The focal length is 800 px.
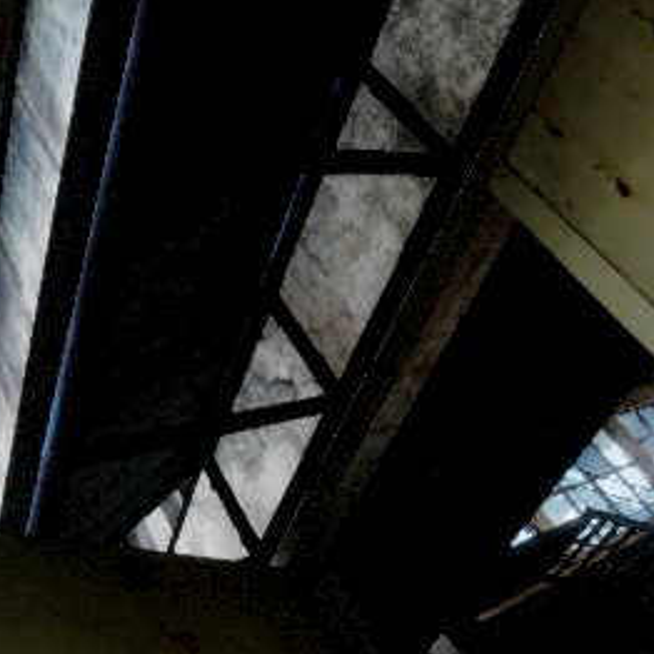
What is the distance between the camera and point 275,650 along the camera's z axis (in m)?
4.14

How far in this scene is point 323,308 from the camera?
4.34m

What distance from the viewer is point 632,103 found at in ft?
8.63

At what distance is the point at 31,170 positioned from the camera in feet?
26.3

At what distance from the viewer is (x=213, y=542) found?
573 cm

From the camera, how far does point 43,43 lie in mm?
7379

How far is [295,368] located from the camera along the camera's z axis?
4.63 metres

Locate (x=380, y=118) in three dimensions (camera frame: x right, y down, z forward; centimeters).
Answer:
(28, -99, 378)

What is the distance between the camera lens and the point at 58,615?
315cm

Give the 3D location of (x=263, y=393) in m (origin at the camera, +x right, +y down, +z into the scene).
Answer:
(-0.34, 0.39, 4.95)

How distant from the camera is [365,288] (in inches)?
158
